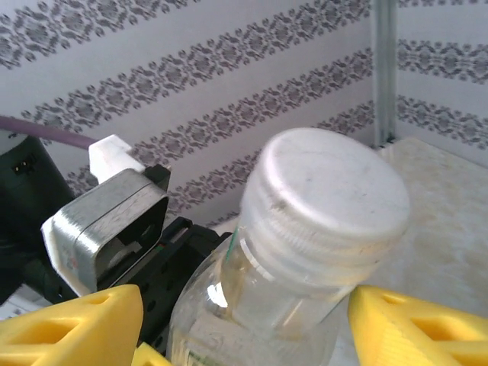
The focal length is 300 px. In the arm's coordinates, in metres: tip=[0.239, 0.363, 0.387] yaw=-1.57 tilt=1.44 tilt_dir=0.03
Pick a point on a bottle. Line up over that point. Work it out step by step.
Bottle: pixel (320, 206)
Where the gripper would land: below the picture
Gap right in the picture ~ 0.027 m
Gap up in the picture ~ -0.006 m (measured in the arm's xy plane; from this camera angle, the point appears above the landing spot)
Picture right, in the arm's axes = (cos(yaw), sin(yaw)) = (cos(-1.57), sin(-1.57)) = (0.001, -1.000)
Picture up, in the arm's axes = (-sin(yaw), cos(yaw)) = (1.000, 0.001)
Move = gap right * picture right + gap up * picture up = 0.027 * (0.001, -1.000) + (-0.006) * (1.000, 0.001) = (-0.006, -0.027) m
New position = tip + move = (0.239, 0.363) + (-0.006, -0.027) = (0.233, 0.336) m
Length of the move = sqrt((-0.006)**2 + (-0.027)**2) = 0.028 m
Lined up before the move (within 0.02 m)? 0.028 >= 0.02, so no
